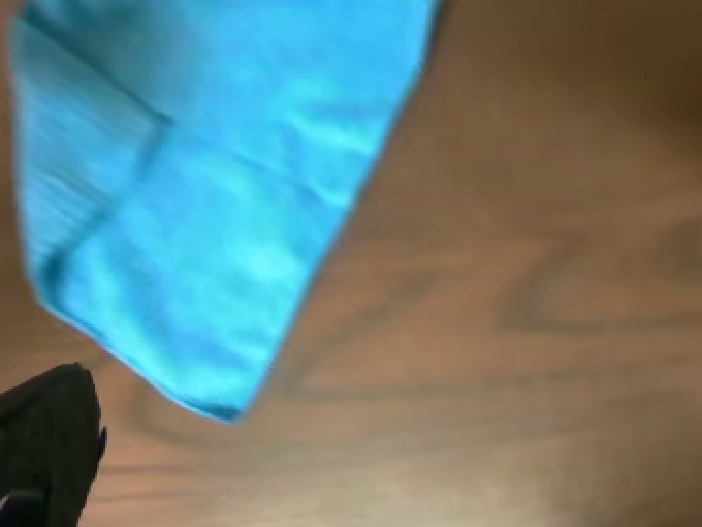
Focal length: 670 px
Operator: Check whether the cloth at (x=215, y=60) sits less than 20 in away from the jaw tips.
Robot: yes
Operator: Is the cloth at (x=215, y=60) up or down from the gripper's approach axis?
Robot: down
